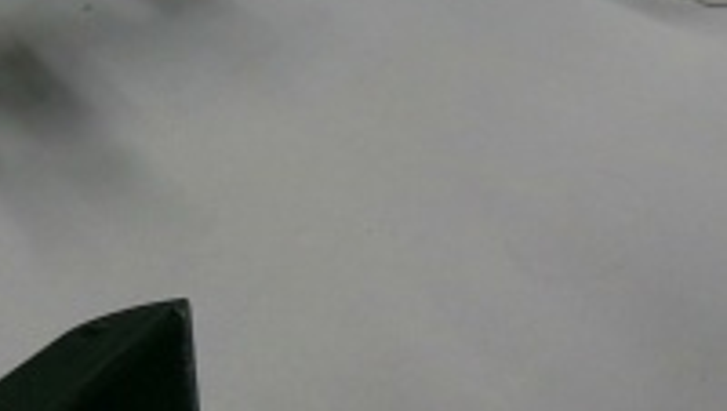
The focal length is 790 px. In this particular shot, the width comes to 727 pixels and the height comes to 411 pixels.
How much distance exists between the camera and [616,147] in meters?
0.22

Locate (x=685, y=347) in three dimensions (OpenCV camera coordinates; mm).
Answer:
(73, 32, 170)

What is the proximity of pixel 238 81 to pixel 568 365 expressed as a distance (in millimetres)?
184

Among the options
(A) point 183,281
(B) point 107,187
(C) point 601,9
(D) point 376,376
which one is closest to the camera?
(D) point 376,376

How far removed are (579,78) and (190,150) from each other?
0.14 m

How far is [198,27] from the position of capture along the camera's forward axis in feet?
1.16

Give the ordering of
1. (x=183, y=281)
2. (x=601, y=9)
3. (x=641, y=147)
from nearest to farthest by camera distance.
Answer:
(x=641, y=147)
(x=183, y=281)
(x=601, y=9)

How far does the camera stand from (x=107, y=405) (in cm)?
8.0

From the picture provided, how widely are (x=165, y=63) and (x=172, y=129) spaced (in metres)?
0.05

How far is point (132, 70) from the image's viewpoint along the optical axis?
0.34m

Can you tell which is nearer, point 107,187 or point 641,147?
point 641,147

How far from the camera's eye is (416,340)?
0.655 ft

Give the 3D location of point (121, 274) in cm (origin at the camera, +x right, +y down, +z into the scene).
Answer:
(-7.3, 2.2, 25.8)

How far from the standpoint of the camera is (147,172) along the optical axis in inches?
11.48

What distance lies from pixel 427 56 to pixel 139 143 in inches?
4.30

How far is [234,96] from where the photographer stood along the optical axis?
1.004 ft

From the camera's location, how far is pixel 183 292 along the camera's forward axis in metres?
0.24

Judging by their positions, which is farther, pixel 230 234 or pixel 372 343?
pixel 230 234

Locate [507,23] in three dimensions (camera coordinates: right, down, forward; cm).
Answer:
(5.1, -6.4, 28.1)

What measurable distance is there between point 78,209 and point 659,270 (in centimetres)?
19.9

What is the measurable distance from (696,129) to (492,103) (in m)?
0.07

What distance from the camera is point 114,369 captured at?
82mm

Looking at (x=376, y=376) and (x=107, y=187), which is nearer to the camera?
(x=376, y=376)
